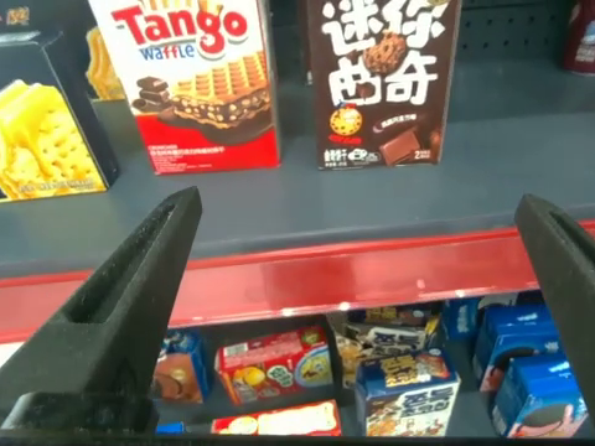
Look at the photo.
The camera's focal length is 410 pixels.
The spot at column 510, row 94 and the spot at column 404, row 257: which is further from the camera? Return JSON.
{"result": "spot at column 510, row 94"}

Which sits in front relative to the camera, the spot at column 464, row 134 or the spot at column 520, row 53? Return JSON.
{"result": "spot at column 464, row 134"}

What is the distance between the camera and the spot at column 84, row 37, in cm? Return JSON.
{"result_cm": 41.2}

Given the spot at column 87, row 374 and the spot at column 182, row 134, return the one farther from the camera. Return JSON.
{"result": "spot at column 182, row 134"}

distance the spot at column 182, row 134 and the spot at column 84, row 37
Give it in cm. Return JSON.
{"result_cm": 20.7}

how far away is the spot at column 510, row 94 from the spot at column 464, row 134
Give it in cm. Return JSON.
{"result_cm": 10.4}

